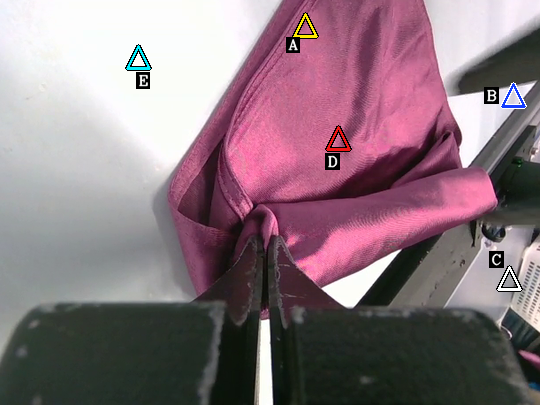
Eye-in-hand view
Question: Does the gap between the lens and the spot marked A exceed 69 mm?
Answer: yes

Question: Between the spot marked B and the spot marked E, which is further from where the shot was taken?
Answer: the spot marked B

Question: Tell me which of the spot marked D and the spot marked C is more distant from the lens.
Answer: the spot marked C

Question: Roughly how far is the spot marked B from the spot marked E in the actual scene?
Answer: around 447 mm

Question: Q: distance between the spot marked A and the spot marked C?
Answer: around 806 mm

